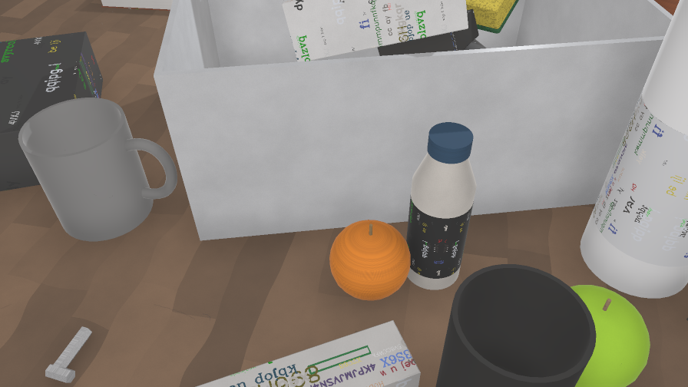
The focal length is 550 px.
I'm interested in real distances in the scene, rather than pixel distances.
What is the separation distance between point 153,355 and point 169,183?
0.504 ft

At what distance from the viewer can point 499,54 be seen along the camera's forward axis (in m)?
0.41

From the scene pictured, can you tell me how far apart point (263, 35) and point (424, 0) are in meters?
0.30

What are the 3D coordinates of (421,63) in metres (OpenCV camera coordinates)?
(0.056, -0.094, 0.402)

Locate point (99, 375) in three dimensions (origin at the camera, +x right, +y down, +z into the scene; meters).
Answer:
(-0.179, 0.133, 0.405)

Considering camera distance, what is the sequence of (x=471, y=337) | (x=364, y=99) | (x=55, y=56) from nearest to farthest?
(x=471, y=337)
(x=364, y=99)
(x=55, y=56)

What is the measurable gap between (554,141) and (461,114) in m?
0.09

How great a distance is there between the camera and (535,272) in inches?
12.93

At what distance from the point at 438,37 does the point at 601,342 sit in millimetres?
274

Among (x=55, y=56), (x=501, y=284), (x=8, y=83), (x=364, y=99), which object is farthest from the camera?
(x=55, y=56)

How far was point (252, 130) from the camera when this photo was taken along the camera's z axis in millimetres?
426

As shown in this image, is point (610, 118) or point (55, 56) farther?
point (55, 56)

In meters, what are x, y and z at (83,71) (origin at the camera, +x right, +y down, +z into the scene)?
(-0.287, -0.134, 0.611)

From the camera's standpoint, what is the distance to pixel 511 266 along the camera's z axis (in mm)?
331

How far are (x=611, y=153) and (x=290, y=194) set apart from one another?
0.28 metres

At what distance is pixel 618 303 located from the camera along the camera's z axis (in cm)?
36.6

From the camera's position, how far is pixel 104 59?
74.1 cm

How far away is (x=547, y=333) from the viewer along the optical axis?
35.0 cm

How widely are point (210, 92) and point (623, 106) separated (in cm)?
32.7

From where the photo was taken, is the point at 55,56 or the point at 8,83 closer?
the point at 8,83

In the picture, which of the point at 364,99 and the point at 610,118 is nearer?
the point at 364,99

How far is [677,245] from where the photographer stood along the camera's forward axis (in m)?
0.41

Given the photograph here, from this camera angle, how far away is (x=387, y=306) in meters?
0.45
